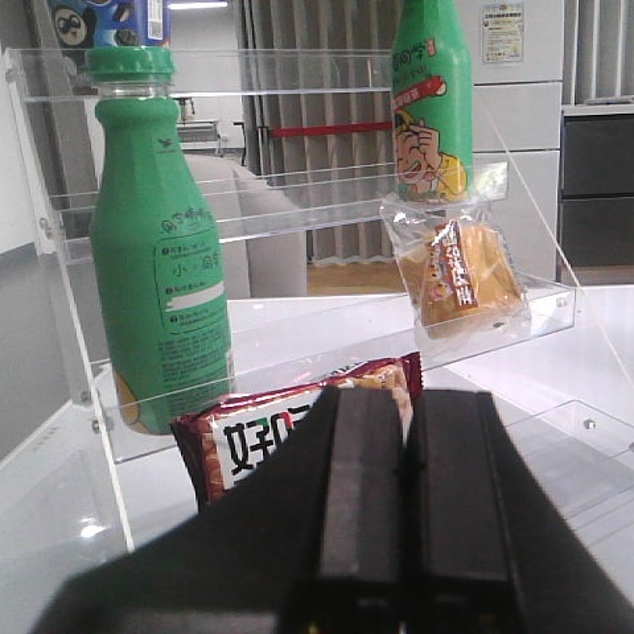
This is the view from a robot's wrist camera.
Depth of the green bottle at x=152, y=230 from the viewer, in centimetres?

33.0cm

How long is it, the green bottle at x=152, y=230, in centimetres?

18.6cm

